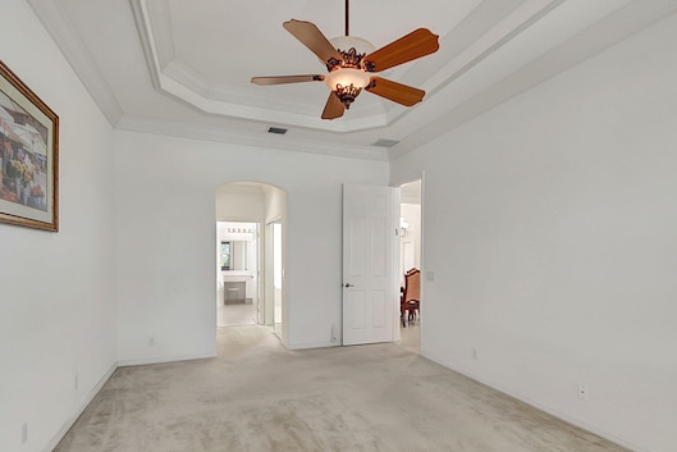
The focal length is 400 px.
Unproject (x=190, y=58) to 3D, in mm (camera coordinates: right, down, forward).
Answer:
(-1397, -1575, 3839)

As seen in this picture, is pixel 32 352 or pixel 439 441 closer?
pixel 32 352

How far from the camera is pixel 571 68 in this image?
3.24 m

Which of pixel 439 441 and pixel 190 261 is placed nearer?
pixel 439 441

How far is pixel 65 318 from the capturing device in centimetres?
294

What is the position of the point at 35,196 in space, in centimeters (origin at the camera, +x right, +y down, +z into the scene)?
(-184, -17, 246)

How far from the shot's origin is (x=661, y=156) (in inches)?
102

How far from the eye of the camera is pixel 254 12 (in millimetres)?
3127

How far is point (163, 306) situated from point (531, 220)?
4266mm

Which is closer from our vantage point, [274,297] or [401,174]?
[401,174]

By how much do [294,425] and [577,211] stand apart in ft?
9.25

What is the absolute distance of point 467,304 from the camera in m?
4.35

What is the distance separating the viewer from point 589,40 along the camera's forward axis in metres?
2.90

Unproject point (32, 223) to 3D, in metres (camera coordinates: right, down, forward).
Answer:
(-1.81, -0.01, 2.39)

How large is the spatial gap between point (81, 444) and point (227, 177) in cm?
335

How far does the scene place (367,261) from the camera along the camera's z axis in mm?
5837

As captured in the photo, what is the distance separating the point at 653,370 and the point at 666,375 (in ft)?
0.25

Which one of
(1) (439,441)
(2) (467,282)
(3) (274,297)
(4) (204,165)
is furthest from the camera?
(3) (274,297)

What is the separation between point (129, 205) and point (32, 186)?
2.48 m

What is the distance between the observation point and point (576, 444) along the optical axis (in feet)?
8.83

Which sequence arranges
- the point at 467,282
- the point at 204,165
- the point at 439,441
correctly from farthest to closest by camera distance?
the point at 204,165
the point at 467,282
the point at 439,441

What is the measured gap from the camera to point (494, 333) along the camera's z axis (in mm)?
3931

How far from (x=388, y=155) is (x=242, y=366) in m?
3.63
